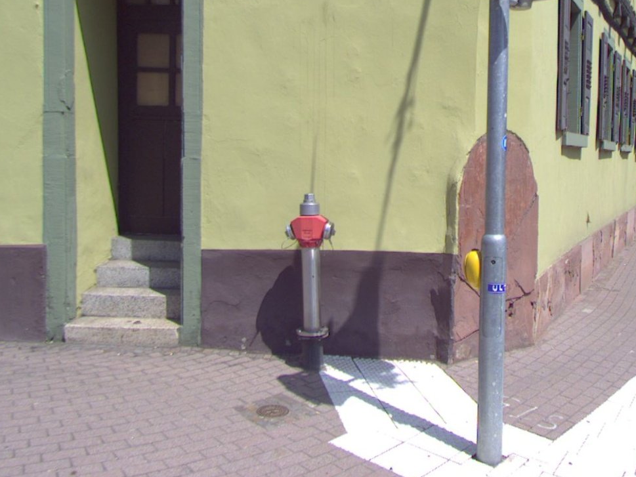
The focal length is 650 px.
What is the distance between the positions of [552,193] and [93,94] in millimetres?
4178

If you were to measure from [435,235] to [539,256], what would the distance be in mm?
1187

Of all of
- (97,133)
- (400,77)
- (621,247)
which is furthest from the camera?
(621,247)

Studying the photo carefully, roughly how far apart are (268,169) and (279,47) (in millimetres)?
891

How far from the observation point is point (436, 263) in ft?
15.4

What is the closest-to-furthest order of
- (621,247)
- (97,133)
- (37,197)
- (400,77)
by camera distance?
(400,77) → (37,197) → (97,133) → (621,247)

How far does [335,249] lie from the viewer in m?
4.93

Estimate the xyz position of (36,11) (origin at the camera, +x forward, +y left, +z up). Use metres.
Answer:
(5.00, 2.13, 1.66)

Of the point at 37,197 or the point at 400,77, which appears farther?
the point at 37,197

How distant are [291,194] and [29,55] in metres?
2.26

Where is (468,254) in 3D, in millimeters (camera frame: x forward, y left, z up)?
(4836, -1128, -113)

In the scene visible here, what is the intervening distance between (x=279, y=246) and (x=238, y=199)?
1.52 feet

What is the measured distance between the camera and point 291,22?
4799 mm

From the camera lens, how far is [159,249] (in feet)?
19.4

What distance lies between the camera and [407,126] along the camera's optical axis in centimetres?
482

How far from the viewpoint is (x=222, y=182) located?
5026 mm

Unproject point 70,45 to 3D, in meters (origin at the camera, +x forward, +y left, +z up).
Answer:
(5.09, 1.91, 1.44)

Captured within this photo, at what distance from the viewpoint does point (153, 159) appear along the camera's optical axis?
6.15 meters

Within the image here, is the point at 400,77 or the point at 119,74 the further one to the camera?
the point at 119,74

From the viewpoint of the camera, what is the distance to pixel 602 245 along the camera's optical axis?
901 cm

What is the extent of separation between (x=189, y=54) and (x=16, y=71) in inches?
53.4

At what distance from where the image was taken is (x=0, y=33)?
5.06 meters
